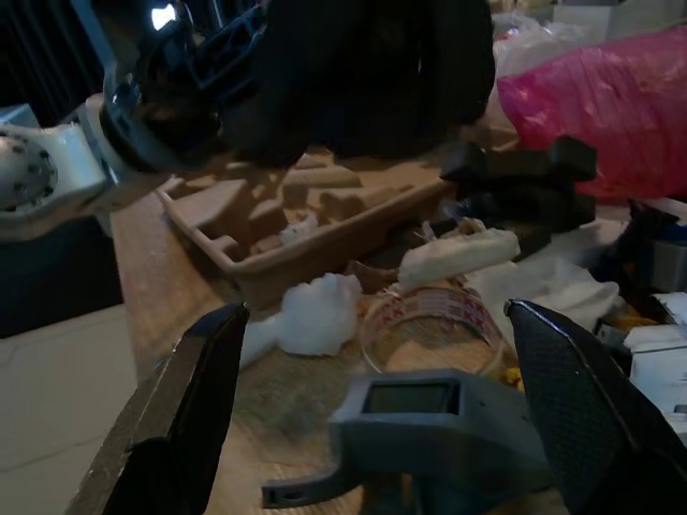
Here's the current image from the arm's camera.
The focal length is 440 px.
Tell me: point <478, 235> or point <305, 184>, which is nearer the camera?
point <478, 235>
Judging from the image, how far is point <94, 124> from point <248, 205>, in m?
0.154
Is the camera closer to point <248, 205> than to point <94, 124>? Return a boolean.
False
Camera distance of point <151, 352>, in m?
0.311
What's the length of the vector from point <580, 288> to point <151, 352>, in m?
0.279
